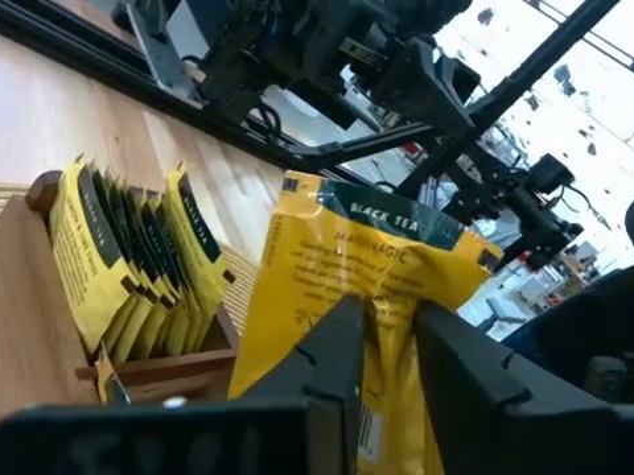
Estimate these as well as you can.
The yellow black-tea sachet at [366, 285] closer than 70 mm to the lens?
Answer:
no
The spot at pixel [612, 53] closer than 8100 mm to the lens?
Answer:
yes
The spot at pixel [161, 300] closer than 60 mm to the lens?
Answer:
no
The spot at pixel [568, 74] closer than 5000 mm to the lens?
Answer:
yes
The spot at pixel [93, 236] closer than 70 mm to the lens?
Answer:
no
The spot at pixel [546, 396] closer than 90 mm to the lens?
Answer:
yes
